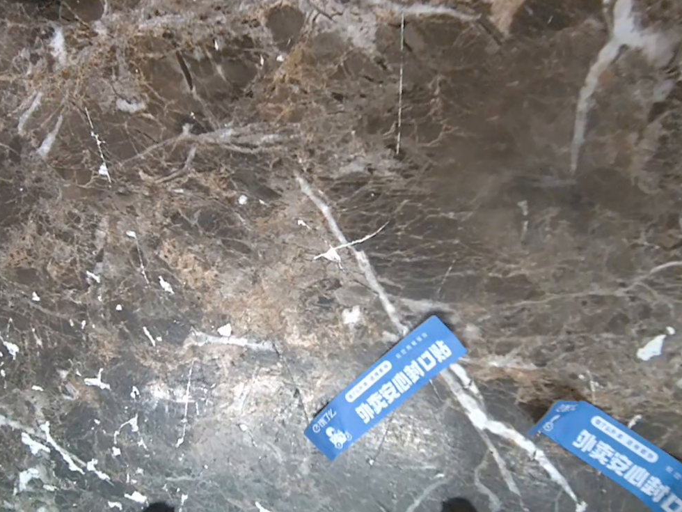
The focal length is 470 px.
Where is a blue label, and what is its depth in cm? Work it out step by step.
Position in the image: (427, 350)
Edges: (313, 443), (451, 332)
Apparent size = sqrt((451 - 313)^2 + (443 - 332)^2) = 177 px
Actual size ≈ 7.8 cm
Distance = focal length * actual size / apparent size = 470 * 7.8 / 177 = 20.7 cm
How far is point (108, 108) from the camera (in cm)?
22.1
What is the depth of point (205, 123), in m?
0.209
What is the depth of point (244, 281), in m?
0.215
